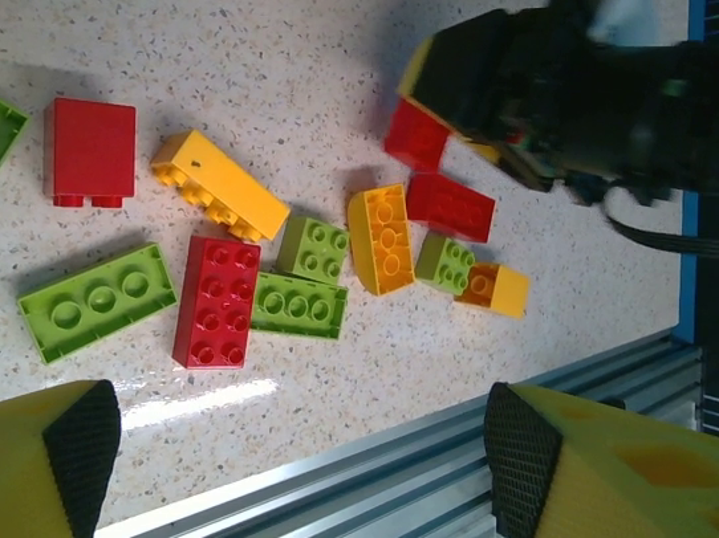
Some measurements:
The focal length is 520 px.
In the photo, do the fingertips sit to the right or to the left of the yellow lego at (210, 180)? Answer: right
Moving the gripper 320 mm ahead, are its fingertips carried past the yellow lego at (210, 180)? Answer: yes
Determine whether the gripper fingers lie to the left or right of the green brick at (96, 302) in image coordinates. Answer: right
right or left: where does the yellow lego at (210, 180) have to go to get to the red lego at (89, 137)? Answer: left
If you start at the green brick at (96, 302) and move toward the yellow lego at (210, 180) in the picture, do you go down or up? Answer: up
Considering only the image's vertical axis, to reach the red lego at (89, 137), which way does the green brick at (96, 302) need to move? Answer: up
